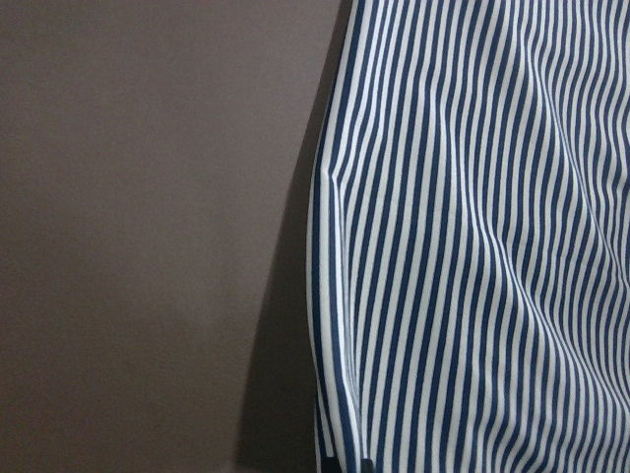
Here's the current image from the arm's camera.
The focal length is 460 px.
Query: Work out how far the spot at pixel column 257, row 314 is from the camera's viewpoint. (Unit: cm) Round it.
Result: 17
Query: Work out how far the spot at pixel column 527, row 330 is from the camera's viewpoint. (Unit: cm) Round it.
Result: 21
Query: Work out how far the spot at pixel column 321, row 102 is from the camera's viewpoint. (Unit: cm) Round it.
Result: 19
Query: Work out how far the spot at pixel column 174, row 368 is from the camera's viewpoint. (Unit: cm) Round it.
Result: 16
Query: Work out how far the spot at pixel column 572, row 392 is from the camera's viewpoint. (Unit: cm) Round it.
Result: 22
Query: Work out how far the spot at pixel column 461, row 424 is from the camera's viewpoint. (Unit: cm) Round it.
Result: 20
